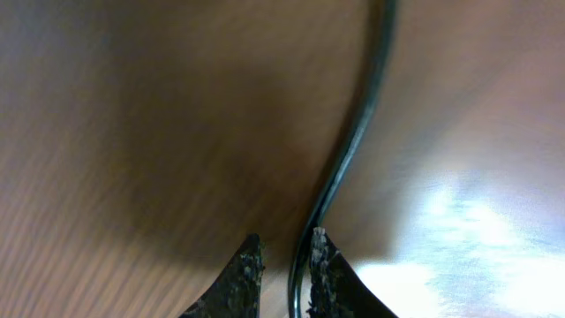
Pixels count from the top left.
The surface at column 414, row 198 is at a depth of 9.3 cm.
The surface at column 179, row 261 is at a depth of 10.8 cm.
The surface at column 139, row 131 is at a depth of 9.9 cm.
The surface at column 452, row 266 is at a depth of 9.6 cm.
